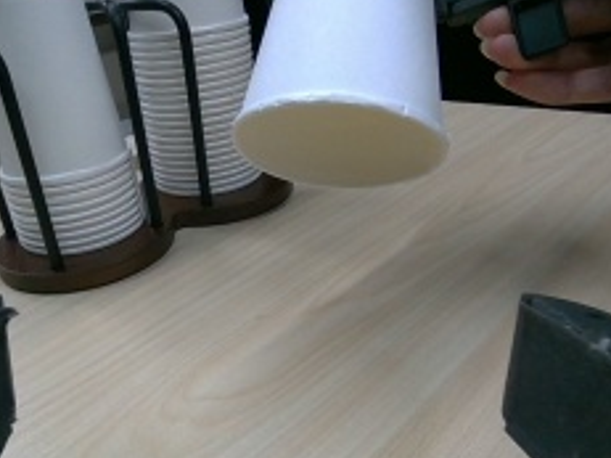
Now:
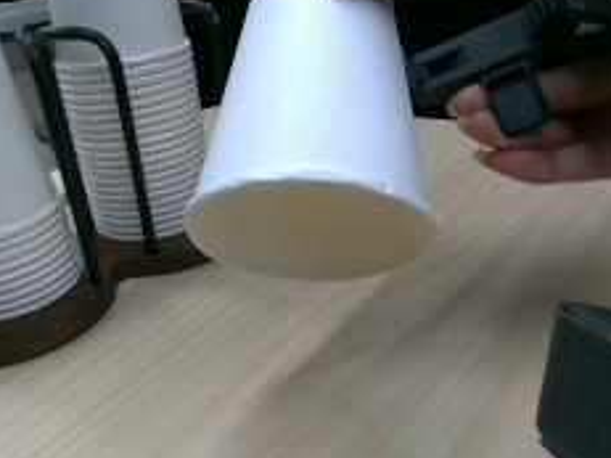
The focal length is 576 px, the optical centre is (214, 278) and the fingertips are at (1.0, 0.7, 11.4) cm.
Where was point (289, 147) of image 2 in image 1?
[324, 72]
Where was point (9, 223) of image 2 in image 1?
[88, 166]
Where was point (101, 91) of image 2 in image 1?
[170, 57]
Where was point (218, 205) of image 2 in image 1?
[262, 122]
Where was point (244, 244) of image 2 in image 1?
[285, 159]
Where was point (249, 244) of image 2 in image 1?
[289, 159]
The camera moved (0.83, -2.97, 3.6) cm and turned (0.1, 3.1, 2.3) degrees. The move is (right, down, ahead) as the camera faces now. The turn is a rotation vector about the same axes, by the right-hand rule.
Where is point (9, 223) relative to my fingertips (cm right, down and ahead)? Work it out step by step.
In image 1: (88, 166)
Lens distortion: small
With the camera's turn undone = (88, 166) rotated by (-0.1, -3.1, -2.3) degrees = (51, 171)
Disparity in y = 171 - 223 = -52 px
Pixels from centre = 171 - 278 = -107 px
Depth = (focal length · move down - pixels from centre · move ahead) / disparity = (576 · (-2.97) - (-107) · 3.6) / (-52) = (-1710.72 - (-385.2)) / (-52) = -1325.52 / (-52) = 25.5 cm
Right of the camera = (x - centre x) · depth / focal length = (9 - 214) · 25.5 / 576 = -9.1 cm
Down from the camera = (y - centre y) · depth / focal length = (223 - 278) · 25.5 / 576 = -2.4 cm
Offset = (right, down, depth) - fingertips = (-9.1, -2.4, 25.5) - (1.0, 0.7, 11.4) = (-10.1, -3.1, 14.1) cm
Between the fingers? no
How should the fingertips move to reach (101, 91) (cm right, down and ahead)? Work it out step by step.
In image 1: (170, 57)
Lens distortion: small
With the camera's turn undone = (170, 57) rotated by (-0.1, -3.1, -2.3) degrees = (130, 59)
Disparity in y = 59 - 91 = -32 px
Pixels from centre = 59 - 278 = -219 px
Depth = (focal length · move down - pixels from centre · move ahead) / disparity = (576 · (-2.97) - (-219) · 3.6) / (-32) = (-1710.72 - (-788.4)) / (-32) = -922.32 / (-32) = 28.8 cm
Right of the camera = (x - centre x) · depth / focal length = (101 - 214) · 28.8 / 576 = -5.7 cm
Down from the camera = (y - centre y) · depth / focal length = (91 - 278) · 28.8 / 576 = -9.4 cm
Offset = (right, down, depth) - fingertips = (-5.7, -9.4, 28.8) - (1.0, 0.7, 11.4) = (-6.7, -10.1, 17.4) cm
Between the fingers? no
